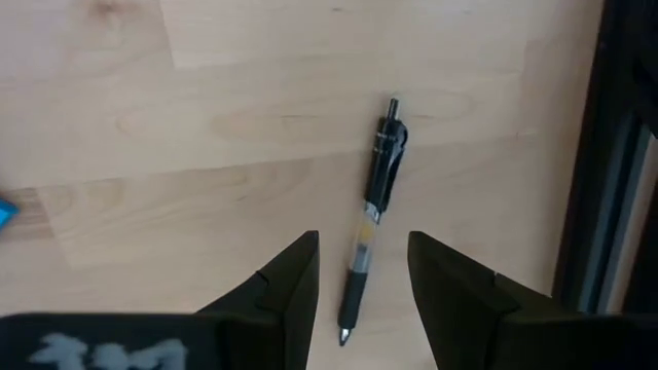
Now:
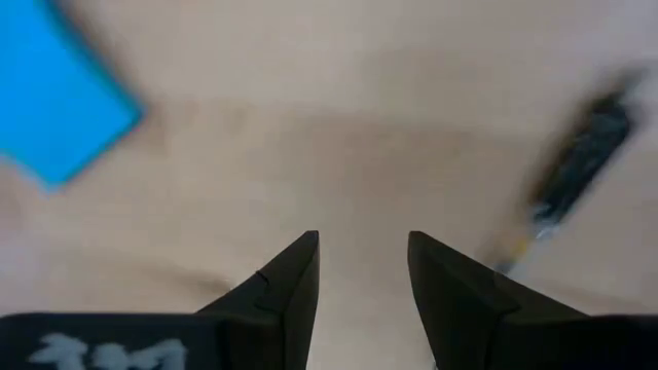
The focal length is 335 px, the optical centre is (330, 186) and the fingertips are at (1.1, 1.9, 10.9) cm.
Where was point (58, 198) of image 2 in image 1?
out of view
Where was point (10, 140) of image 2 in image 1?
out of view
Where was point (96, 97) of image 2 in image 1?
out of view
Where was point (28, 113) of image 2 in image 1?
out of view
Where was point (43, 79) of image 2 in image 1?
out of view
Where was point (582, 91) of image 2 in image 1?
[370, 116]
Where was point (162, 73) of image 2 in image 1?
[25, 170]
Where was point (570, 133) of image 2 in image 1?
[370, 146]
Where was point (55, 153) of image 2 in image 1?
out of view
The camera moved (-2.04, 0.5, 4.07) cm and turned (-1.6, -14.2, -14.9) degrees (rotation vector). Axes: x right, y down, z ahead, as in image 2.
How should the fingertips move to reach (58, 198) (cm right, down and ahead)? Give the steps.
Match in image 1: out of view, so can't triangulate
Depth by eye ≈ 19.7 cm
Right of the camera ≈ -16.3 cm
Down from the camera ≈ 0.7 cm
Offset = (right, down, depth) - fingertips = (-16.3, 0.7, 19.7) - (1.1, 1.9, 10.9) = (-17.4, -1.2, 8.8) cm
Between the fingers? no
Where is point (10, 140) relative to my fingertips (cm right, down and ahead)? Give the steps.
Match in image 1: out of view, so can't triangulate
Depth by eye ≈ 17.4 cm
Right of the camera ≈ -16.8 cm
Down from the camera ≈ -2.4 cm
Offset = (right, down, depth) - fingertips = (-16.8, -2.4, 17.4) - (1.1, 1.9, 10.9) = (-17.9, -4.3, 6.5) cm
Between the fingers? no
